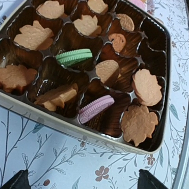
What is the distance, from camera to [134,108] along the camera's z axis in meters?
0.159

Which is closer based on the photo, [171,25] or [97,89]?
[97,89]

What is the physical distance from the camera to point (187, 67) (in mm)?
301

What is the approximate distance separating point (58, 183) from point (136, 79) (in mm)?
135

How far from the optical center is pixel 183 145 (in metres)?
0.237

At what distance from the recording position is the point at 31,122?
15.4 cm

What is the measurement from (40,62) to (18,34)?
40 millimetres

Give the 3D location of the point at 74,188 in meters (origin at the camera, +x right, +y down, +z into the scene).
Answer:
(-0.021, 0.103, 0.152)

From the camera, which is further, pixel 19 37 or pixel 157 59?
pixel 157 59

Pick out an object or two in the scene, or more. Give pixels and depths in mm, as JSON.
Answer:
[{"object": "box", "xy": [52, 117], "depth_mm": 109}]

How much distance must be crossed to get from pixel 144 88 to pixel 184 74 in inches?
7.38

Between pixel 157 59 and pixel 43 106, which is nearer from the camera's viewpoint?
pixel 43 106

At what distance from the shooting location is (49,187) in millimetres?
143

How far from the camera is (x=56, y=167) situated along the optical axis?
151 millimetres

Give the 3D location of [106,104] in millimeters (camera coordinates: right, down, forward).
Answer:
(10, 8, 141)

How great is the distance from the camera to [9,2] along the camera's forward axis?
7.00 inches

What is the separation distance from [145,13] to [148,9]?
12.6cm

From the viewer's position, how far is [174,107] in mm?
248
